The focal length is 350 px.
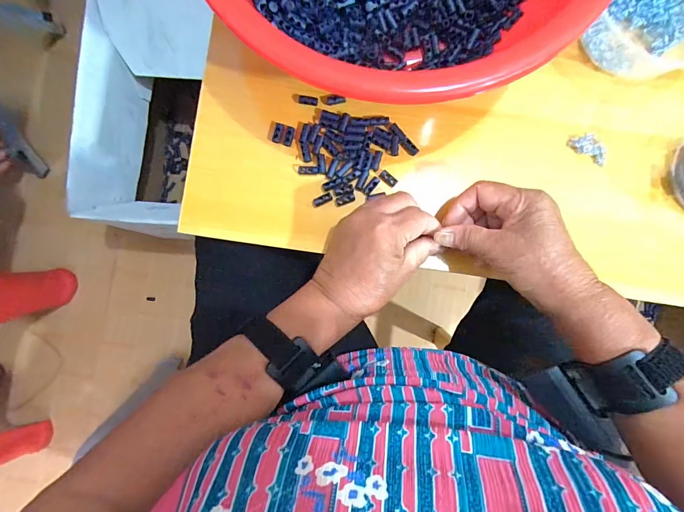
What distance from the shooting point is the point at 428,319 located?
833mm

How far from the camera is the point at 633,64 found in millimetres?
340

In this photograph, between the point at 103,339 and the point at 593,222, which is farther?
the point at 103,339

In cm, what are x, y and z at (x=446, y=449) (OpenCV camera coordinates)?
(6.0, 11.0, 20.0)

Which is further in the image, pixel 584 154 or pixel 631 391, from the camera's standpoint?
pixel 584 154

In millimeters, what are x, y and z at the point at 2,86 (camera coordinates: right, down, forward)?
(-791, -395, 820)

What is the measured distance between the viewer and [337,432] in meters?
0.211

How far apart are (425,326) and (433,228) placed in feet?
1.871

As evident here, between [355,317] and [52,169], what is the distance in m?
0.994

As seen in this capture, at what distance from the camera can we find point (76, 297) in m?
0.821

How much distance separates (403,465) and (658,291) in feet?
1.117

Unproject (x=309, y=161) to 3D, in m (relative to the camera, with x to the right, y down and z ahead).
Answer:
(-0.032, -0.093, 0.343)

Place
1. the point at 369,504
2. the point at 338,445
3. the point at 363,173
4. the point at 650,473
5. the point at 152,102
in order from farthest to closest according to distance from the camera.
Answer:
the point at 152,102 > the point at 363,173 > the point at 650,473 > the point at 338,445 > the point at 369,504

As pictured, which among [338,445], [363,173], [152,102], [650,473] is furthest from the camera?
[152,102]

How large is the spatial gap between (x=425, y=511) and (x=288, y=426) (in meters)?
0.089

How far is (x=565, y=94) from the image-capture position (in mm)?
340

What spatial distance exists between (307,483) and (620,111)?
0.415 metres

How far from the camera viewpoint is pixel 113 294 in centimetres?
82.6

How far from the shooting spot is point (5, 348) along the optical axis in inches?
29.68

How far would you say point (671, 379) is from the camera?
22.3 centimetres

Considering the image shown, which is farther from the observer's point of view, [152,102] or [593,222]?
[152,102]

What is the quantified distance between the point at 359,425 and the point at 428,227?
0.168 m

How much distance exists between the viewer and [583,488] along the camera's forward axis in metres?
0.173
